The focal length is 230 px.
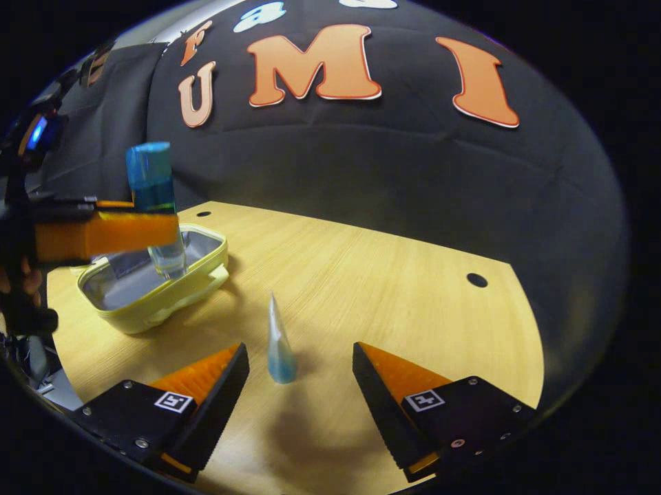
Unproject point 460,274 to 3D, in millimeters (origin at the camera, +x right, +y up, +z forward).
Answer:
(299, -65, 436)

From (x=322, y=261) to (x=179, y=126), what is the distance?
855mm

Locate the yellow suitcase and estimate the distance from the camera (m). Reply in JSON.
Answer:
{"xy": [159, 288], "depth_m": 0.232}

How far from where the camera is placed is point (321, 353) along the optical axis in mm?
256

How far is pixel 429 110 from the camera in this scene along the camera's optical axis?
35.0 cm

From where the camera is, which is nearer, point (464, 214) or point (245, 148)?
point (464, 214)

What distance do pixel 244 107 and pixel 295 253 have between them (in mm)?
518

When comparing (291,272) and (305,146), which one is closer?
(291,272)

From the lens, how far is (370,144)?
1.510 feet

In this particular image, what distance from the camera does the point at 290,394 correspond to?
0.195m

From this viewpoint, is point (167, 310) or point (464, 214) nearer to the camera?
point (167, 310)

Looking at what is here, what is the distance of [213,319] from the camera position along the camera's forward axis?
287mm

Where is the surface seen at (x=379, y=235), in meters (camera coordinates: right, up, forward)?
(0.133, 0.037, 0.584)

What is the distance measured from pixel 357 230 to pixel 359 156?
227mm

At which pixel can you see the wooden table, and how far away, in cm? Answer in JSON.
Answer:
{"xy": [379, 275], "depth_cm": 42.6}

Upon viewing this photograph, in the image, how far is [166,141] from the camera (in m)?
0.692

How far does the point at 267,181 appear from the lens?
2.116 feet

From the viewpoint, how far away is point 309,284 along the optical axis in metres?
0.388

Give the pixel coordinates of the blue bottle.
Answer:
(153, 189)

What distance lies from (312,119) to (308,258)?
0.389m
